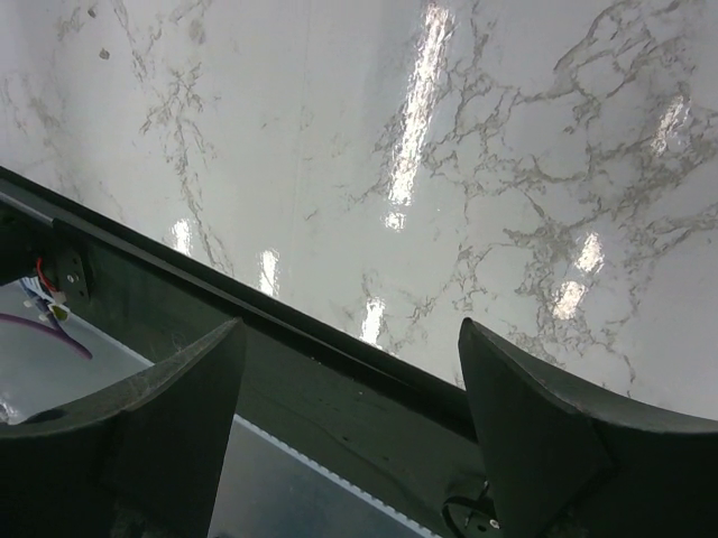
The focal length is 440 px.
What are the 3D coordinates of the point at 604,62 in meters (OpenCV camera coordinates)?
(0.100, -0.084, 0.175)

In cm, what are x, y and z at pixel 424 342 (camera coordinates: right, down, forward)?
(4.3, 4.6, 28.0)

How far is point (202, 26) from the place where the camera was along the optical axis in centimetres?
25.8

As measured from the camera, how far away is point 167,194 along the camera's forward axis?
33.7cm

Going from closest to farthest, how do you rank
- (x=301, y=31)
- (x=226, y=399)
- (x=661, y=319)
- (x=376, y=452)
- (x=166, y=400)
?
(x=166, y=400), (x=226, y=399), (x=661, y=319), (x=301, y=31), (x=376, y=452)

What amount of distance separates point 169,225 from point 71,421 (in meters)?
0.310

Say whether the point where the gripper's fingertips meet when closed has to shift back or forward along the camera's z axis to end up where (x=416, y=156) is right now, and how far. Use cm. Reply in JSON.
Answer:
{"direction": "forward", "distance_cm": 8.1}

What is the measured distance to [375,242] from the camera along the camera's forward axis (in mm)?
265

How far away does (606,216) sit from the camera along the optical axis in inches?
7.83

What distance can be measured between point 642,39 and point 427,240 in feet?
0.422

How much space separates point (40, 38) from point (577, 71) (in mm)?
375

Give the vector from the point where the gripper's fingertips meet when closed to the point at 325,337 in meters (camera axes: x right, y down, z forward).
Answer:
(-0.021, 0.029, 0.176)

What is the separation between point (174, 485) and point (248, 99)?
0.755 ft

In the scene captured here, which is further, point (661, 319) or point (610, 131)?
point (661, 319)

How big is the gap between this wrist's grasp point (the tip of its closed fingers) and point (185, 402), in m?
0.064

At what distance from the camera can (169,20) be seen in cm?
26.7

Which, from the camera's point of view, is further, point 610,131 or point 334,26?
point 334,26

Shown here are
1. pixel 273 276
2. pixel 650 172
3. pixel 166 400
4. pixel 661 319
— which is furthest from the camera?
pixel 273 276

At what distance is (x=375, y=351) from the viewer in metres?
0.306

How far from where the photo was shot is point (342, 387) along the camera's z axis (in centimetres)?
33.3

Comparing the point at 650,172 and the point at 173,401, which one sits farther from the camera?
the point at 650,172

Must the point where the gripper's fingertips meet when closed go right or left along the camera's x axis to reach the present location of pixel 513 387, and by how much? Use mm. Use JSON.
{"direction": "right", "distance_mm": 37}

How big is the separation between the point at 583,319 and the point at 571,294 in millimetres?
16

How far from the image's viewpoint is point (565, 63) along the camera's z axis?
181 mm

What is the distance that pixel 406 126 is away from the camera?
225mm

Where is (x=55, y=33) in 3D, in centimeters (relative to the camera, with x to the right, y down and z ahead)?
(-22.2, -17.5, 32.0)

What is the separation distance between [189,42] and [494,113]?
0.628 ft
